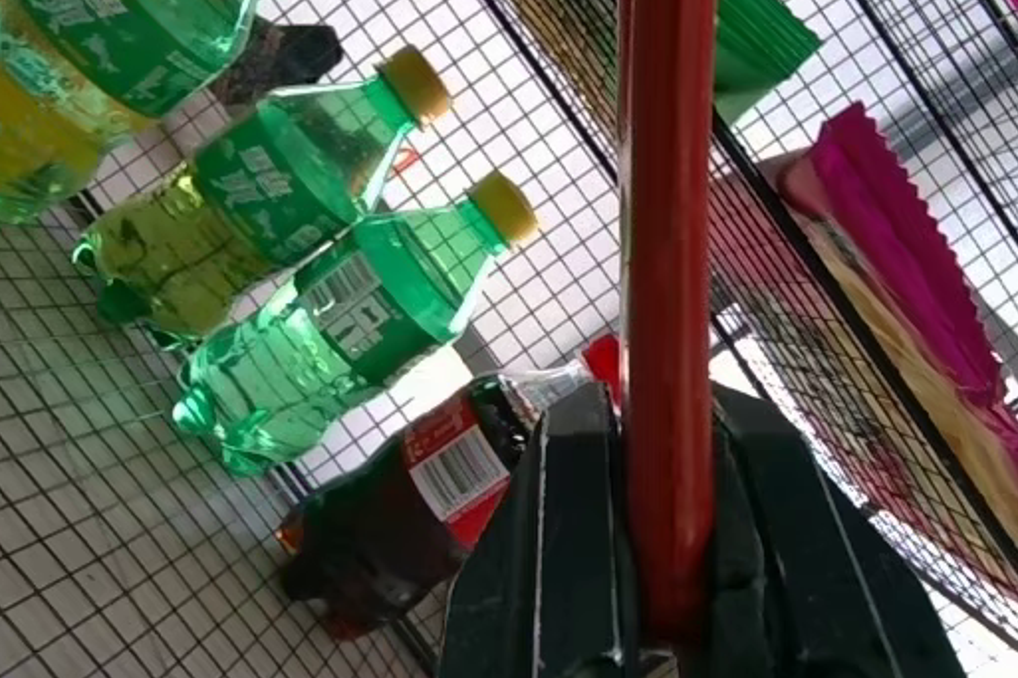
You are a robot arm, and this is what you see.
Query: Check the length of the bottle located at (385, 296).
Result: It's about 6.2 in long.
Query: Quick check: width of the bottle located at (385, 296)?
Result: I'd put it at 2.2 in.
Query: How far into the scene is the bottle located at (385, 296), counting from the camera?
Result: Its depth is about 11.5 in.
